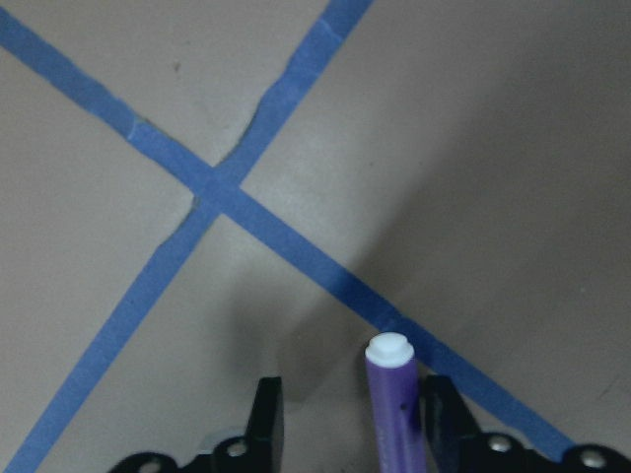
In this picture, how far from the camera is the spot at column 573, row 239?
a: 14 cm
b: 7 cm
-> a
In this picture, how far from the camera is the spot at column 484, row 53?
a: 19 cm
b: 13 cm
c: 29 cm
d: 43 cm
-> b
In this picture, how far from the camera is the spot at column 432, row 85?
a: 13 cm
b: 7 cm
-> a
